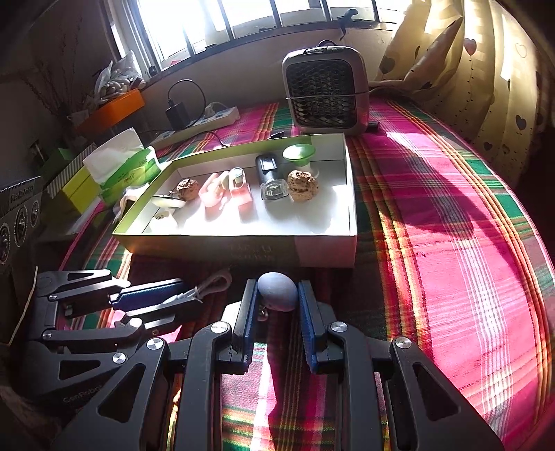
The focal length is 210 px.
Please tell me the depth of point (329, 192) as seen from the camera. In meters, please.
Roughly 0.196 meters.
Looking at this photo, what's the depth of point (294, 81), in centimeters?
Roughly 23.6 centimeters.
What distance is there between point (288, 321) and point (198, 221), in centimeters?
Roughly 14.4 centimeters.
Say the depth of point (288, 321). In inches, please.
Roughly 5.1 inches.
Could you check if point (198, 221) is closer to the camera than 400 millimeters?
Yes.
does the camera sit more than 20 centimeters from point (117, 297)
No.
